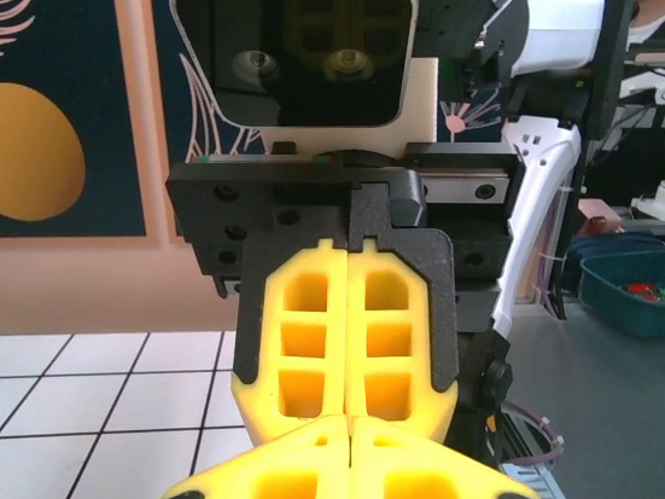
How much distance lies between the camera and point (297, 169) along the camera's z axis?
0.133m

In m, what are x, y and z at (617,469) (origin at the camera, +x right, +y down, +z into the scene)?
(0.274, 0.211, 0.441)

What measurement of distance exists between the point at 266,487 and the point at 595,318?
0.770 metres

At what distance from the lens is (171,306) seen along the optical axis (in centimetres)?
72.3

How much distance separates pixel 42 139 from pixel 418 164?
650 mm

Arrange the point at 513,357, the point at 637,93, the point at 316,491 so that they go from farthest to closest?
the point at 637,93
the point at 513,357
the point at 316,491

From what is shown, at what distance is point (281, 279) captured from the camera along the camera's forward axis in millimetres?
115

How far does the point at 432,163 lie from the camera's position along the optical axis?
0.464 ft

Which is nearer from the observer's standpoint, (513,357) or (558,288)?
(513,357)

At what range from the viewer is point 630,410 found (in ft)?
1.712

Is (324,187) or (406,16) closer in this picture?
(406,16)

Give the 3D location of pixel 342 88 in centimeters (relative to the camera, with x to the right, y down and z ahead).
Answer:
(0.2, -3.5, 10.5)

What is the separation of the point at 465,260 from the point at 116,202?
2.055ft

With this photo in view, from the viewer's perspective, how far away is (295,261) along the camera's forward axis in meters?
0.118

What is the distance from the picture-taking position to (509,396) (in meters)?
0.541

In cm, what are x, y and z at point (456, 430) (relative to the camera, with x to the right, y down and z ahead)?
(11.0, 16.1, 41.5)

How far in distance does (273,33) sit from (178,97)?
0.593 metres

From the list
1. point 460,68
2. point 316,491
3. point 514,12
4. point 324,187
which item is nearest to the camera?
point 316,491

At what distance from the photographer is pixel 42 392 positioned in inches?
20.97

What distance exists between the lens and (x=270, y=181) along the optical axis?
5.11 inches

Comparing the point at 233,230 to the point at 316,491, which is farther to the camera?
the point at 233,230

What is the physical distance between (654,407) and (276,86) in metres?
0.606

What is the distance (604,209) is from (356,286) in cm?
90.5
